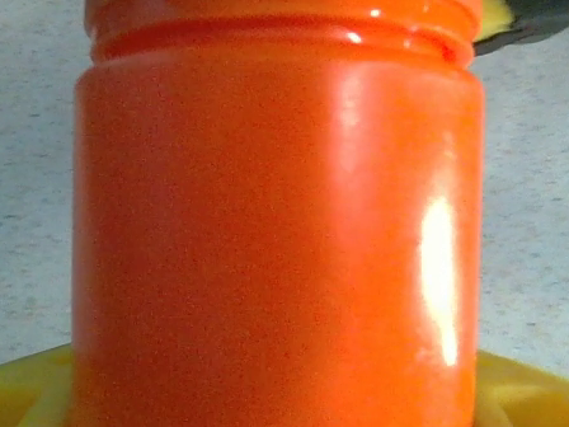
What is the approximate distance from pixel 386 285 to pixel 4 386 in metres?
0.053

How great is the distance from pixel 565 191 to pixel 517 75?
110 millimetres

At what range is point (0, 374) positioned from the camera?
6.9 cm

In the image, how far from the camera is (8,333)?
258mm

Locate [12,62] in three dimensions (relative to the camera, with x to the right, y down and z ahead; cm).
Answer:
(-20.3, -11.2, 35.0)

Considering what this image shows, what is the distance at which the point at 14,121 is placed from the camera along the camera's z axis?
1.066 feet

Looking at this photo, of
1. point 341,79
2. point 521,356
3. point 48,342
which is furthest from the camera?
point 521,356

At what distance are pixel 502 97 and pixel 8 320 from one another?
1.213 feet

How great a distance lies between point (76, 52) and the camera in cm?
36.2

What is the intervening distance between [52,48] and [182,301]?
1.237 feet

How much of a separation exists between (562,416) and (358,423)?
0.102ft

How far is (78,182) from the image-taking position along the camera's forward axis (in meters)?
0.060

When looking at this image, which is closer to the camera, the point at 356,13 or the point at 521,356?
the point at 356,13

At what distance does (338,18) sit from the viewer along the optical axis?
5.0 centimetres

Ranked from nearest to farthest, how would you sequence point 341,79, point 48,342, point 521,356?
point 341,79 < point 48,342 < point 521,356

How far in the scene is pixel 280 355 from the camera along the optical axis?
5.2 centimetres

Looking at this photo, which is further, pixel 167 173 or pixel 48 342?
pixel 48 342

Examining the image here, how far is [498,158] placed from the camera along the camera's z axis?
352 mm

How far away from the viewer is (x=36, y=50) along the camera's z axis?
35.9 cm

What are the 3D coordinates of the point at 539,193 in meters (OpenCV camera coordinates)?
(0.171, -0.014, 0.340)

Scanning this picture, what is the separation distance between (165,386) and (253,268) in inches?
0.64

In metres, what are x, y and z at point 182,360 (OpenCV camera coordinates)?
(-0.011, 0.015, 0.053)

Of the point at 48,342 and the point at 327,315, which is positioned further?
the point at 48,342
